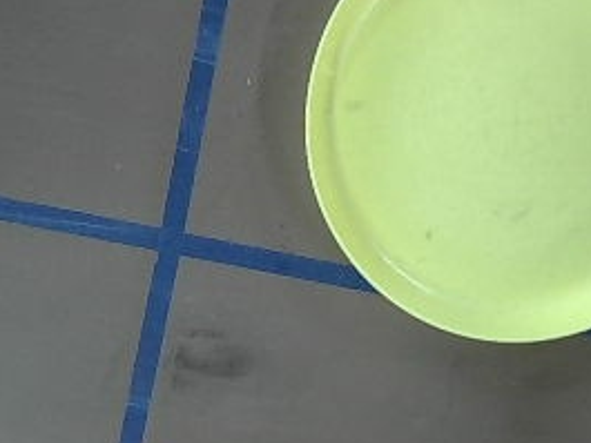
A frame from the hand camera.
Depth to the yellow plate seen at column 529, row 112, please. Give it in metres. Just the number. 0.446
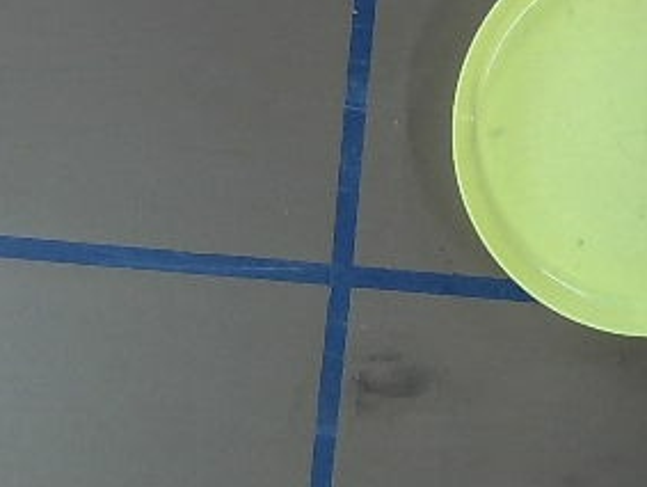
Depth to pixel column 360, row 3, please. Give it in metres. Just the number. 0.471
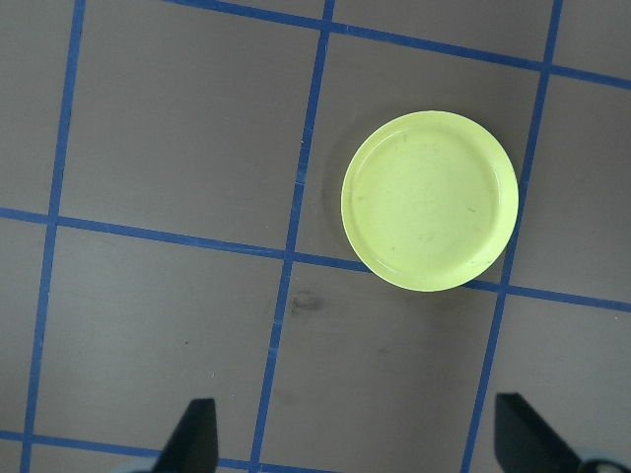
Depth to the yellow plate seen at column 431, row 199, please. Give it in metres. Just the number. 0.480
